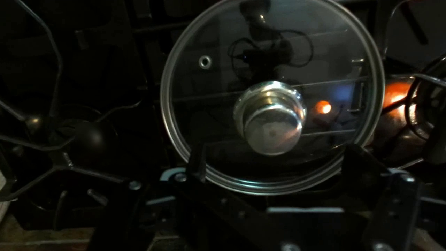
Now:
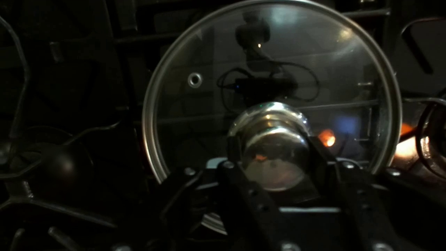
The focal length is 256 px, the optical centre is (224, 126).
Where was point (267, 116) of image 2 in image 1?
[267, 93]
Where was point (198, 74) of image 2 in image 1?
[207, 57]
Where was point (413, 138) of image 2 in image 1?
[402, 106]
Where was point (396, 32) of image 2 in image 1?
[388, 12]
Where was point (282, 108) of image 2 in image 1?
[280, 86]
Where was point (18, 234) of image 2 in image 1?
[63, 195]
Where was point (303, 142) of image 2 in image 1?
[295, 116]
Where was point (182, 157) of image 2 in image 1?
[197, 130]
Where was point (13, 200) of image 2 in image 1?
[57, 168]
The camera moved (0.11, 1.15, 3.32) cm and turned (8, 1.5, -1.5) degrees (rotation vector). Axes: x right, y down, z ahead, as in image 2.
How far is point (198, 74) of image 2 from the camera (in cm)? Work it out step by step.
Same point in image 1: (207, 57)
Lens distortion: small
Corrected for the turn = (207, 57) rotated by (-8, -1.5, 1.5) degrees = (202, 94)
Shift in y = 94 - 74 = 20 px
Pixels from centre = 94 - 126 = -32 px
Depth = (focal length · move down - pixels from centre · move ahead) / shift = (256 · 1.15 - (-32) · 3.32) / 20 = (294.4 - (-106.24)) / 20 = 400.64 / 20 = 20.0 cm
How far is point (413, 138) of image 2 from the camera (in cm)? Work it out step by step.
Same point in image 1: (402, 106)
Lens distortion: small
Corrected for the turn = (402, 106) rotated by (-8, -1.5, 1.5) degrees = (392, 146)
Shift in x = 392 - 413 = -21 px
Pixels from centre = 392 - 224 = 168 px
Depth = (focal length · move right - pixels from centre · move ahead) / shift = (256 · 0.11 - 168 · 3.32) / (-21) = (28.16 - 557.76) / (-21) = -529.6 / (-21) = 25.2 cm
